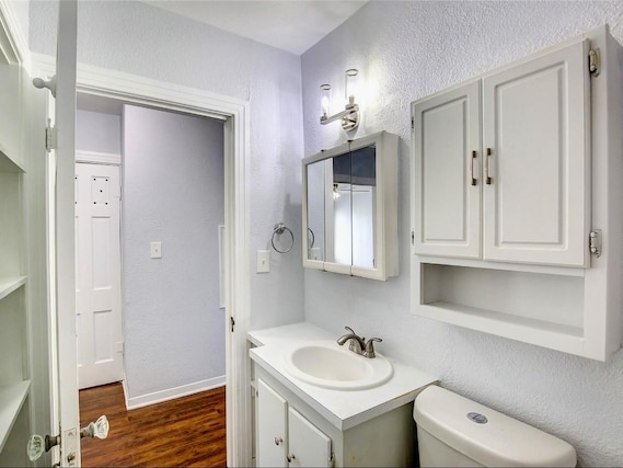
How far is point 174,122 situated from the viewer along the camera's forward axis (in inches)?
104

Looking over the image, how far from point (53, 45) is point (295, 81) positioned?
1.18 meters

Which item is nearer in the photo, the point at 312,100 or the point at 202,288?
the point at 312,100

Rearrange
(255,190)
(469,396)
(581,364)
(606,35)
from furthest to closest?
(255,190)
(469,396)
(581,364)
(606,35)

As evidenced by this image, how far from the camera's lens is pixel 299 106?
6.51 feet

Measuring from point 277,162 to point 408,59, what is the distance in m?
0.85

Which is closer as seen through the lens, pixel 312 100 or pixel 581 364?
pixel 581 364

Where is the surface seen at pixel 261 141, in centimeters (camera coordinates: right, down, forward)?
(-29, -52, 184)

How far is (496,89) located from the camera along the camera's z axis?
0.96m

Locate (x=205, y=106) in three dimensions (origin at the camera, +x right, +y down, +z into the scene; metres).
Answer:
(-0.55, -0.65, 1.67)

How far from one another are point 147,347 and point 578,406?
2594 mm

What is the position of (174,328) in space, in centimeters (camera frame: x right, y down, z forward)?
(-112, 76, 263)

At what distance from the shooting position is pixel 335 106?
1758 mm

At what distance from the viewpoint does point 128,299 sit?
96.7 inches

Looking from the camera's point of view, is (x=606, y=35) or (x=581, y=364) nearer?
(x=606, y=35)

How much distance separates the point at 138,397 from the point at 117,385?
0.54 metres

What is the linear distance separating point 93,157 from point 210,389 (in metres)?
2.22

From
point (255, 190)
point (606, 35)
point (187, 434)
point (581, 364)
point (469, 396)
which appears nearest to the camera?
point (606, 35)

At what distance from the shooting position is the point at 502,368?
111cm

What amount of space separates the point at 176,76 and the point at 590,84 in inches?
63.2

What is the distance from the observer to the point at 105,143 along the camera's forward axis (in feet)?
9.16

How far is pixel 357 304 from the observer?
164 cm

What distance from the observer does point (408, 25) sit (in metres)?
1.39
